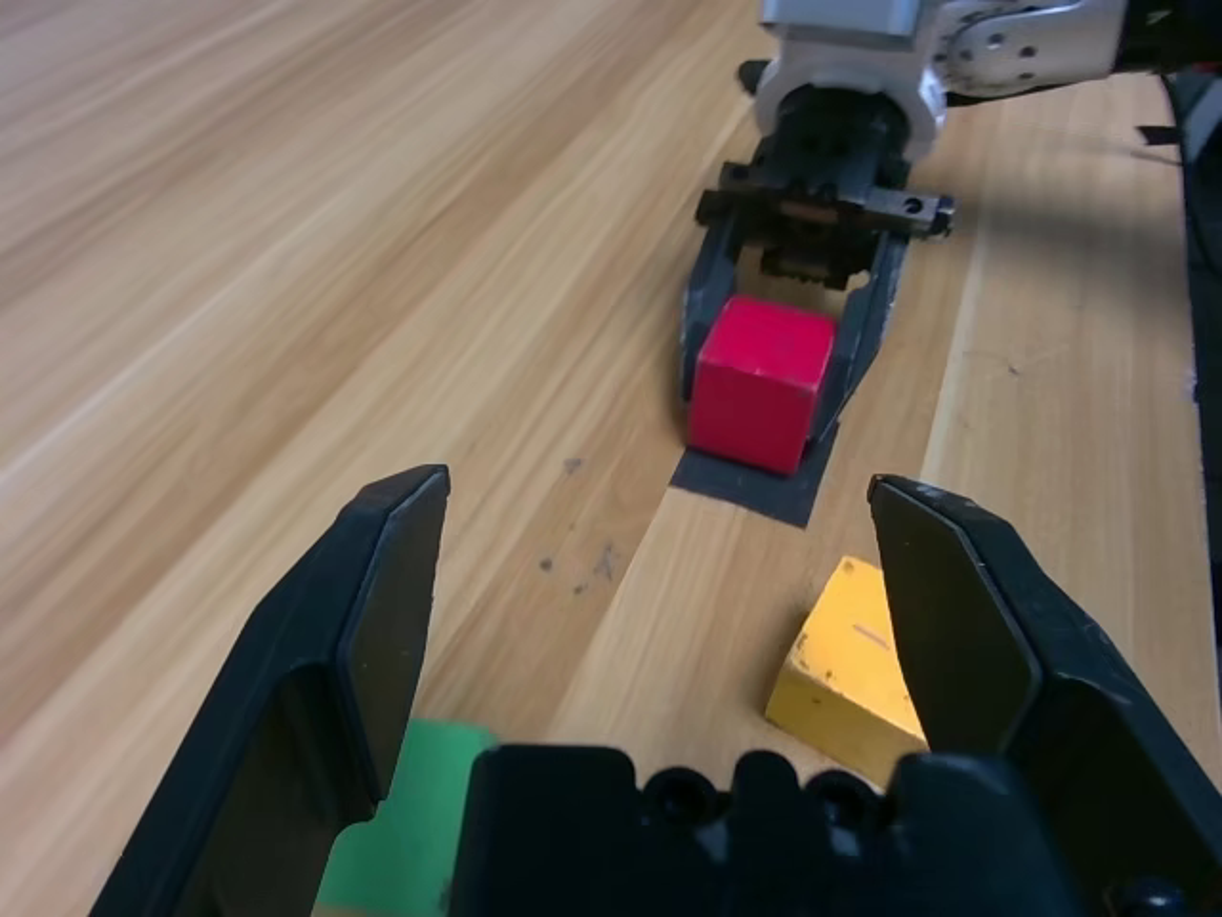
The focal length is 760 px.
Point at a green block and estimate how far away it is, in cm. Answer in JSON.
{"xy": [394, 841], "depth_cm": 15.4}
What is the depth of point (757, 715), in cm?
21.1
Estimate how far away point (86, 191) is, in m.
0.405
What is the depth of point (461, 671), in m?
0.222
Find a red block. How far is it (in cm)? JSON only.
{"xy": [760, 381], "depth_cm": 24.1}
